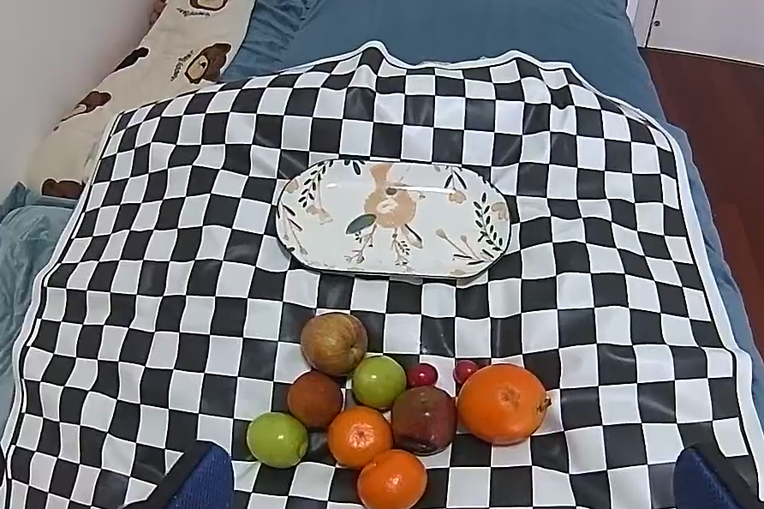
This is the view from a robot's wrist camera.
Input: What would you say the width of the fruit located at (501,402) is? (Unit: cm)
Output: roughly 8.0 cm
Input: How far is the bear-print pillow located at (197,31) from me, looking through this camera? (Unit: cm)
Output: It's about 125.8 cm away.
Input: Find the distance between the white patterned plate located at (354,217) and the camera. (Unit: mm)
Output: It's 625 mm away.
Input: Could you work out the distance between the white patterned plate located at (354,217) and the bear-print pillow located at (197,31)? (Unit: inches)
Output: Estimated: 43.5 in.
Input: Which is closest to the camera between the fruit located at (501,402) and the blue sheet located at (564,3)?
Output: The fruit, it seems.
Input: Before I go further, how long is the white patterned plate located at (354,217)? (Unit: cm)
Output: 27.8 cm or so.
